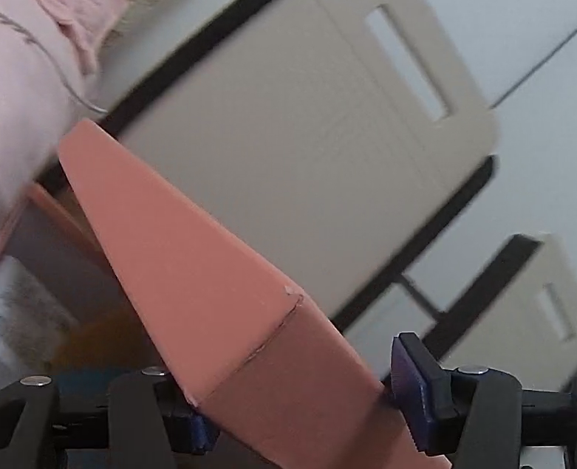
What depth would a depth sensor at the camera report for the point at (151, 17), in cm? 119.2
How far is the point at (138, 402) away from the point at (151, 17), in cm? 125.7
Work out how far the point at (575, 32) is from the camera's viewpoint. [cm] 156.0
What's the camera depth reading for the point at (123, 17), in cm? 108.9
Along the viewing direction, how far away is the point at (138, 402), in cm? 9.2
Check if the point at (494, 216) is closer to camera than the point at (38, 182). no
